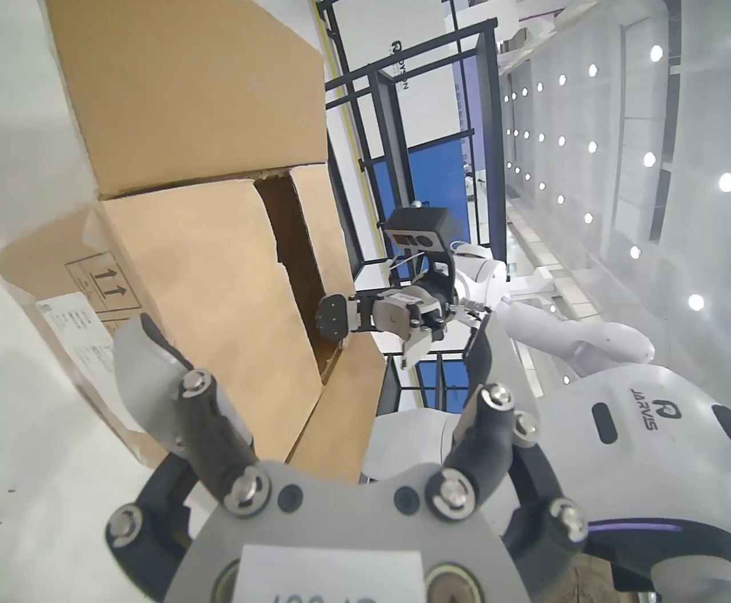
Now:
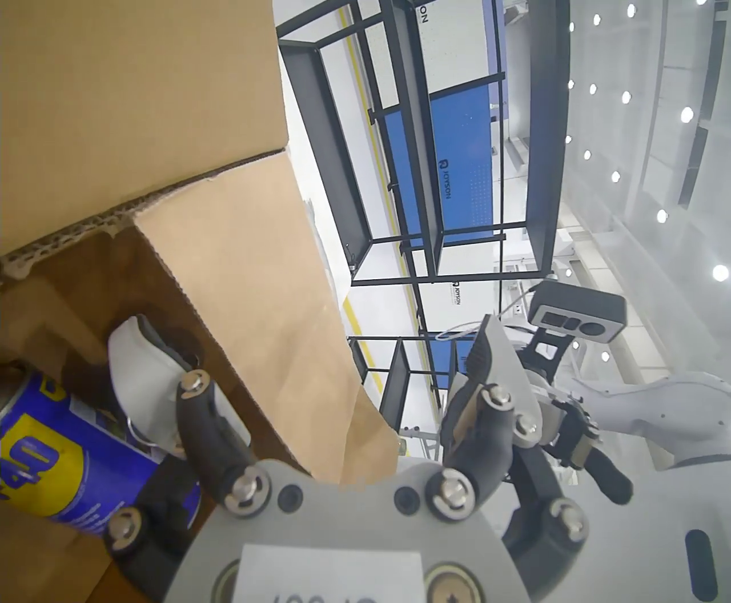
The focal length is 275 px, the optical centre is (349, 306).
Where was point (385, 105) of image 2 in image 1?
[373, 156]
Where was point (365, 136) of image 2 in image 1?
[356, 181]
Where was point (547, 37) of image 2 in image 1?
[487, 104]
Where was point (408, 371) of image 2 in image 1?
[399, 387]
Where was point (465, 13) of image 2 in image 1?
[441, 83]
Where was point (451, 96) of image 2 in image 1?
[428, 149]
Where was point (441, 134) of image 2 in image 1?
[424, 181]
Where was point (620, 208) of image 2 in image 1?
[594, 245]
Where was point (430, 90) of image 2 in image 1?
[409, 144]
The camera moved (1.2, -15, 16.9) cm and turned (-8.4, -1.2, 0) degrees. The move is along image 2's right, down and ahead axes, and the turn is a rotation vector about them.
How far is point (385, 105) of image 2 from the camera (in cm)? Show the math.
Same point in image 1: (373, 156)
Lens distortion: small
Corrected for the turn = (373, 156) rotated by (8.4, 1.2, 0) degrees = (382, 98)
Parallax in y = 98 - 105 = -7 px, too small to triangulate
Estimated depth ≈ 251.3 cm
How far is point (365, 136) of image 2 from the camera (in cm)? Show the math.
Same point in image 1: (356, 181)
Lens distortion: small
Corrected for the turn = (356, 181) rotated by (8.4, 1.2, 0) degrees = (363, 128)
Parallax in y = 128 - 136 = -8 px, too small to triangulate
Estimated depth ≈ 251.6 cm
